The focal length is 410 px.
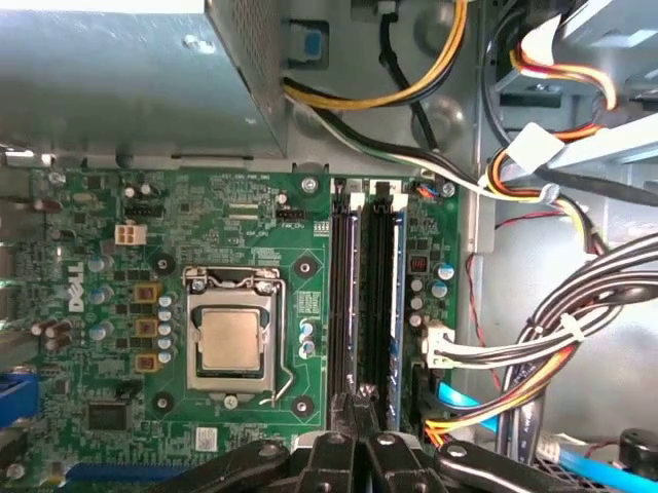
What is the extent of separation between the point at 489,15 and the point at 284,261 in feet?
0.561

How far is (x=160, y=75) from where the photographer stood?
0.103 meters

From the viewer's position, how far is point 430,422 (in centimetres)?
19.2

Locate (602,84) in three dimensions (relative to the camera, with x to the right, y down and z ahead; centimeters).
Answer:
(9.7, -5.9, 14.1)

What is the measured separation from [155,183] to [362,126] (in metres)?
0.115

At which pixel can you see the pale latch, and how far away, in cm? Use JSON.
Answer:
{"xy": [382, 190], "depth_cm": 20.5}

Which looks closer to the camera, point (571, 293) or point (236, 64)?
point (236, 64)

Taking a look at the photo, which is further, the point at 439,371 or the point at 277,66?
the point at 439,371

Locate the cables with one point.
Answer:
(535, 339)

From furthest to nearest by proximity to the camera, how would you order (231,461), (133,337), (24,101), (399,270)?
(133,337) > (399,270) > (24,101) > (231,461)

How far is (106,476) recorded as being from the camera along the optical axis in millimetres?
211

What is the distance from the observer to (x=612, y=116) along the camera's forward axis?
0.137 metres

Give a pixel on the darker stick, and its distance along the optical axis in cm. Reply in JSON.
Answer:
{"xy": [345, 298], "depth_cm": 21.1}

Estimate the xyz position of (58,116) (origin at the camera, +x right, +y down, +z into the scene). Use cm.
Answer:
(-9.7, -4.9, 14.5)

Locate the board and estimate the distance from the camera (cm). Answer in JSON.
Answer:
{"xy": [103, 237], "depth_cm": 21.4}

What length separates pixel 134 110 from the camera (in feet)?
0.447

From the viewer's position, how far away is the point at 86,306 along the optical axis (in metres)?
0.216

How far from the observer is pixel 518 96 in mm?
218

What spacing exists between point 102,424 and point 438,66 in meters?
0.243

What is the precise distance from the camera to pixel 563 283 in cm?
17.1

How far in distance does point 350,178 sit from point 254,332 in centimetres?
9.5
